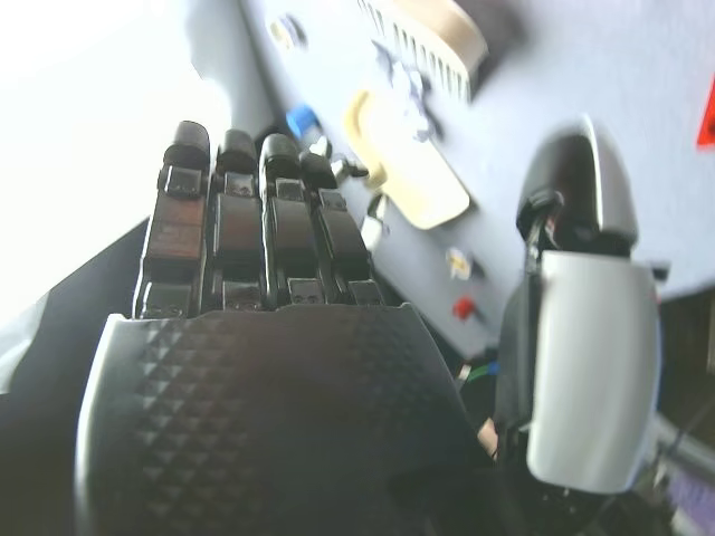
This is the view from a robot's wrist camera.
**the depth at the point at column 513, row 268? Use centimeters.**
48.1 centimeters

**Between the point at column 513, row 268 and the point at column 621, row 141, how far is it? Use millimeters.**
241 millimeters

